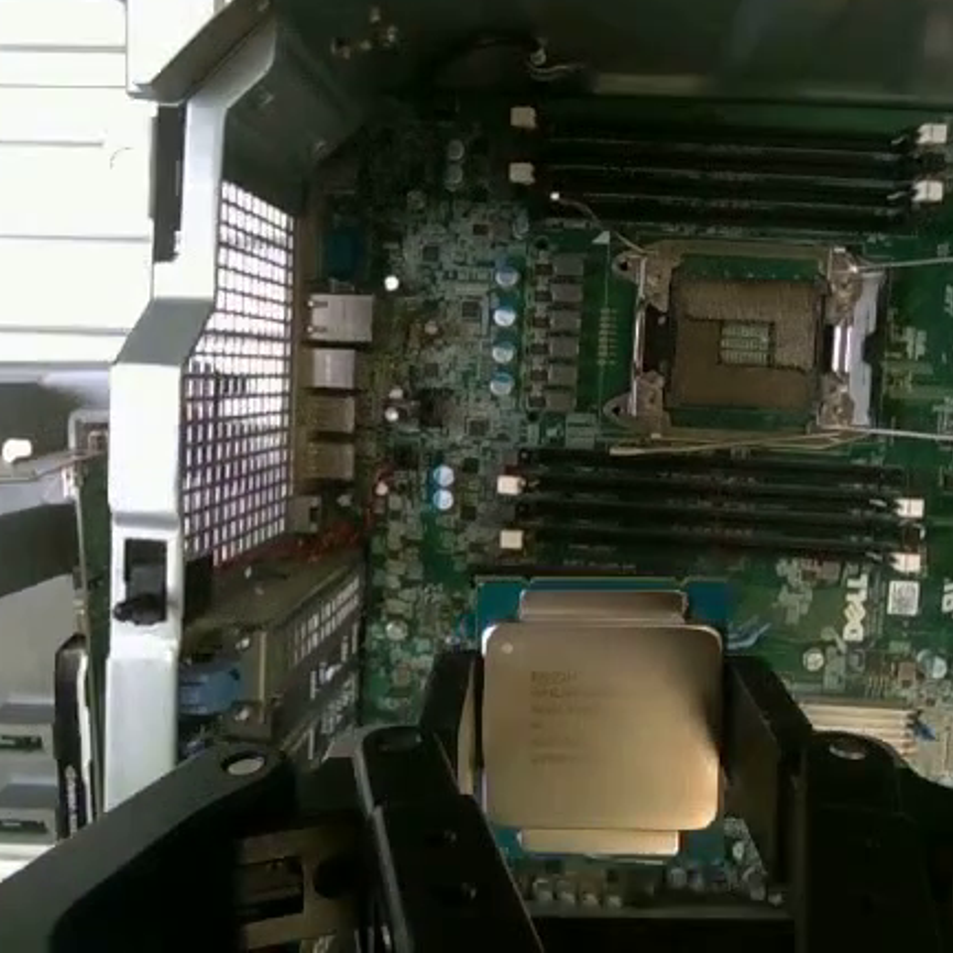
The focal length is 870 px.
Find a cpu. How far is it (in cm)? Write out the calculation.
Position in the image: (604, 731)
Opposite edges: (589, 582), (589, 855)
Apparent span = 855 - 582 = 273 px
True span ≈ 4.2 cm
Depth = focal length × true span / apparent span = 870 × 4.2 / 273 = 13.4 cm
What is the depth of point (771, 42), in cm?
27.5
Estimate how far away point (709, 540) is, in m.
0.337
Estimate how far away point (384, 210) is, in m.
0.341
